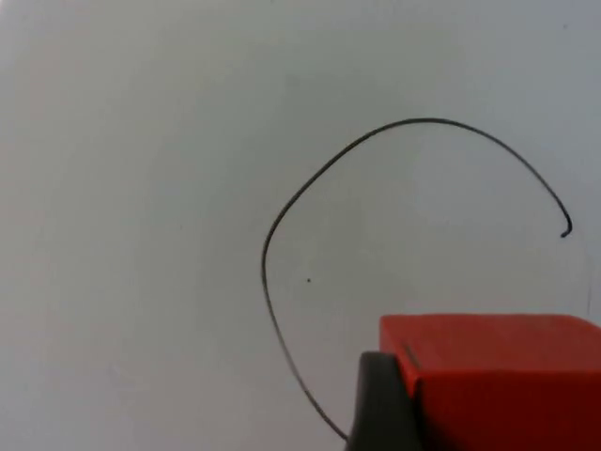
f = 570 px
lens-to-spot at x=465, y=33 distance	20.7 centimetres.
the spot at x=230, y=226 depth estimate	20.3 centimetres.
the spot at x=236, y=400 depth from viewpoint	19.7 centimetres.
the spot at x=482, y=420 camera depth	9.7 centimetres.
